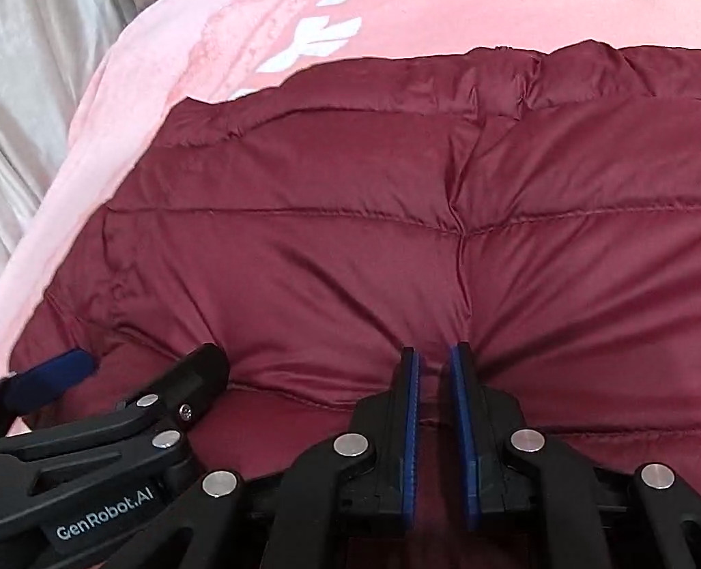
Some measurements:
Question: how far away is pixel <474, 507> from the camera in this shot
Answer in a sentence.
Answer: Along the camera's viewing axis, pixel <474, 507> is 2.6 inches out.

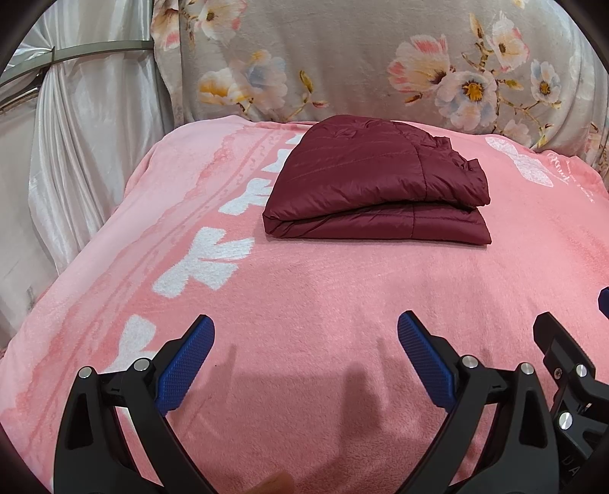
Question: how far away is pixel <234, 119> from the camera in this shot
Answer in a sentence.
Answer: Along the camera's viewing axis, pixel <234, 119> is 23.3 inches out.

